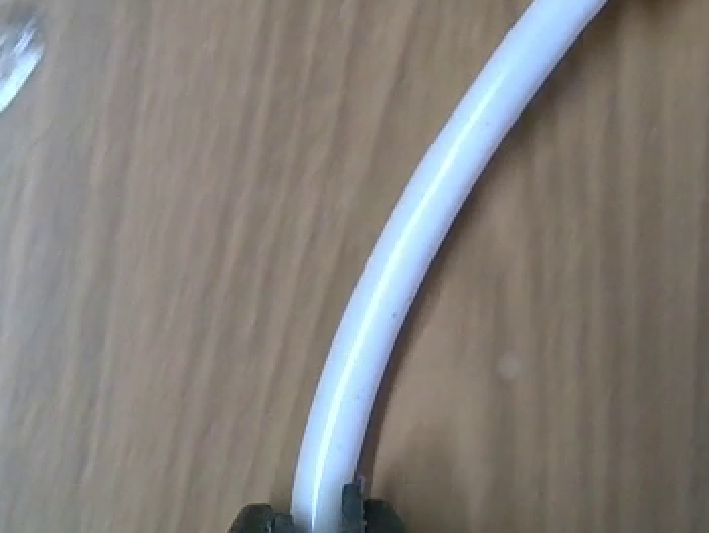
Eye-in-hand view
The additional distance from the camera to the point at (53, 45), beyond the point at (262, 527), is 2.2cm.
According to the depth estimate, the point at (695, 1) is 11.3cm from the camera.
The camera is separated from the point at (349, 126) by 10.6cm.
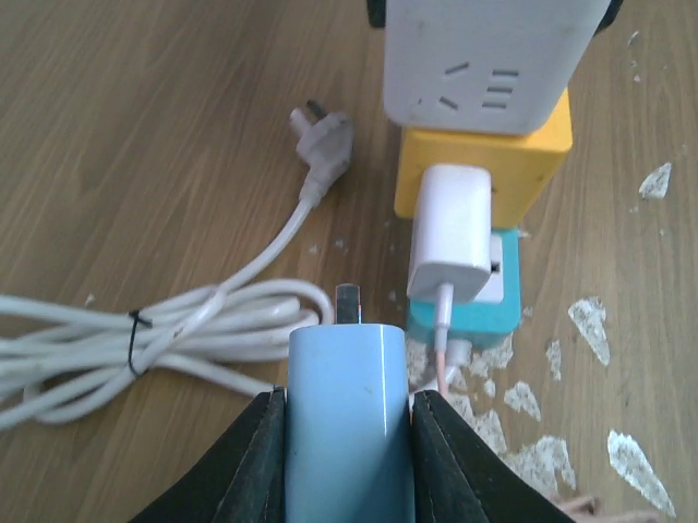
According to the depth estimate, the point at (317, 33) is 30.9cm from the camera.
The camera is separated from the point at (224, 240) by 24.9cm.
